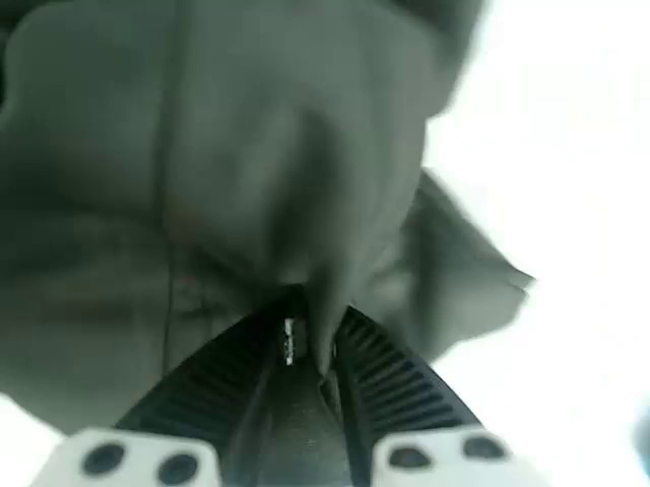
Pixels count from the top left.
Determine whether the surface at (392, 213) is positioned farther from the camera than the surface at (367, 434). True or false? true
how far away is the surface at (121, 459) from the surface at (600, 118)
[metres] A string stretched from the surface at (600, 118) to the surface at (121, 459) would measure 0.148 m.
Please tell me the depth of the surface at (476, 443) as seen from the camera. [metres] From the lens, the surface at (476, 443) is about 0.077 m away.
